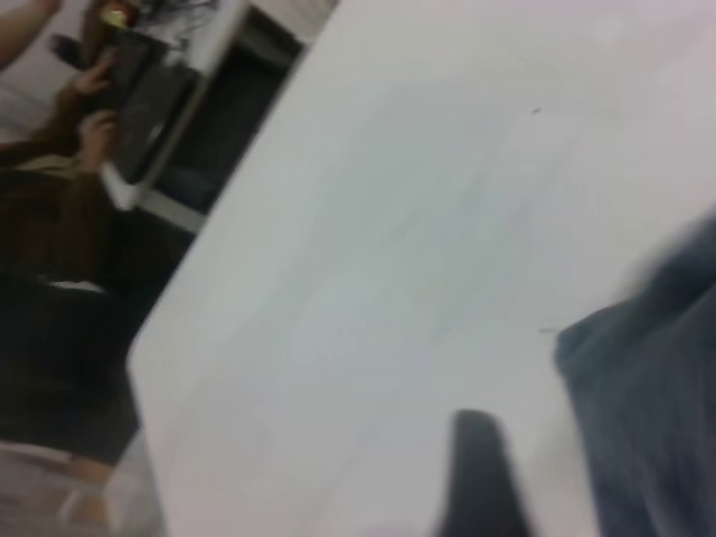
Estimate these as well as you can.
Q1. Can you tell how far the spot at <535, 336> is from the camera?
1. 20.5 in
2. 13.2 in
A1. 2. 13.2 in

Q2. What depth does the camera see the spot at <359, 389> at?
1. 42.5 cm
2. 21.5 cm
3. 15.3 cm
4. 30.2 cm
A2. 1. 42.5 cm

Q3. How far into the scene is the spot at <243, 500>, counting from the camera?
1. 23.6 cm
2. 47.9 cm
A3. 2. 47.9 cm

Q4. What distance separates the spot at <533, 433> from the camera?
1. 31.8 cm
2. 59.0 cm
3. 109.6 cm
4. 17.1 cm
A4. 1. 31.8 cm

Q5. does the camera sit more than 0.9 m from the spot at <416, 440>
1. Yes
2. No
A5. 2. No

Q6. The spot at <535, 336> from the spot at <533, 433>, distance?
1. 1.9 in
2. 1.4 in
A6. 1. 1.9 in

